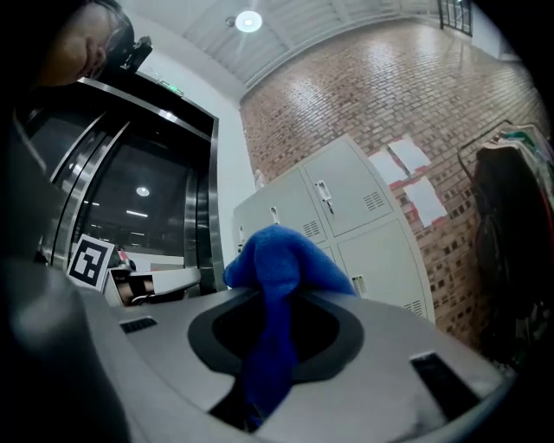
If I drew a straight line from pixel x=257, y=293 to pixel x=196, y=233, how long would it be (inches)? 38.3 inches
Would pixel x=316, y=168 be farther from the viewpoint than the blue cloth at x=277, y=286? yes
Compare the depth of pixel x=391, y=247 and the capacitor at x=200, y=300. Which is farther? The camera can't see the capacitor from here.
